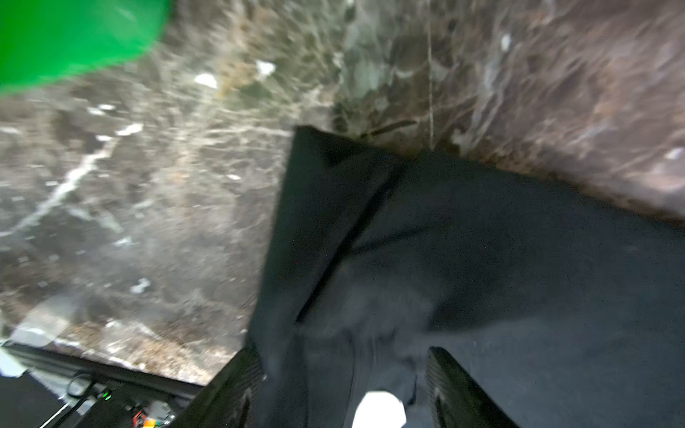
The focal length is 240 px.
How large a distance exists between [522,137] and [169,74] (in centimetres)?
14.4

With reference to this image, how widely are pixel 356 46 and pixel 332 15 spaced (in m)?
0.012

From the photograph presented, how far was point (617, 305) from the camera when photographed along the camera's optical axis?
0.313ft

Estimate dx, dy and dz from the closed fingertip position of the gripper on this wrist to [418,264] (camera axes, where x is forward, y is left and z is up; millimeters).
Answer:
(16, -36, 31)

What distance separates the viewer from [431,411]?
0.288ft

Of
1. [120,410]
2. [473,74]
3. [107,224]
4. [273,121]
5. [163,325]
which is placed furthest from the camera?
[120,410]

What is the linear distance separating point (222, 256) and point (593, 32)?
0.610ft

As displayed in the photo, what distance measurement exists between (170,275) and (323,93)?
17.5 cm

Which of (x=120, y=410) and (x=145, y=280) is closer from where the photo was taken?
(x=145, y=280)

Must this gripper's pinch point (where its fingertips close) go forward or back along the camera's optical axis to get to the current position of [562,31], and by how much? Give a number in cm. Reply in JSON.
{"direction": "back", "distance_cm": 2.7}

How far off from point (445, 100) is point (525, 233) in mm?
58

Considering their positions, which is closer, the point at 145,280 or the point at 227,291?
the point at 227,291

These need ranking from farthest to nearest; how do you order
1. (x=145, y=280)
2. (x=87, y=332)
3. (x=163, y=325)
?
1. (x=87, y=332)
2. (x=163, y=325)
3. (x=145, y=280)

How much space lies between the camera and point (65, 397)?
41.5 centimetres

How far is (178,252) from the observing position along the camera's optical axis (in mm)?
166

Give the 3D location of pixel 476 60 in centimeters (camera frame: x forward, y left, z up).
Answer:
(7.6, -4.4, 4.7)

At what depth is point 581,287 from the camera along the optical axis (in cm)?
9.7

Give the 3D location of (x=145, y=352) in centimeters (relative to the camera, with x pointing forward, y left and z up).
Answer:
(27.2, 22.0, -14.1)

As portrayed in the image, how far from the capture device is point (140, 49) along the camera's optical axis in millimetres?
99

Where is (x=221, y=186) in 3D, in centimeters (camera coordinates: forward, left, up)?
(12.8, 6.3, 1.6)

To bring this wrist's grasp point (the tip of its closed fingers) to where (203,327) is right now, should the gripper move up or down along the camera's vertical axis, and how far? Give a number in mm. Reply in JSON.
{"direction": "down", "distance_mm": 38}

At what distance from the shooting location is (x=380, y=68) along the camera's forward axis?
8.4 centimetres

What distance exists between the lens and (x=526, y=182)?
0.286 feet

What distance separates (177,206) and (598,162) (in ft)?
0.642

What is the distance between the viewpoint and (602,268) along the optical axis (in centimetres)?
9.3

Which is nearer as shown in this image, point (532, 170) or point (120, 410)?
point (532, 170)

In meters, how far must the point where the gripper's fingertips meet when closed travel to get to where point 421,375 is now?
0.076
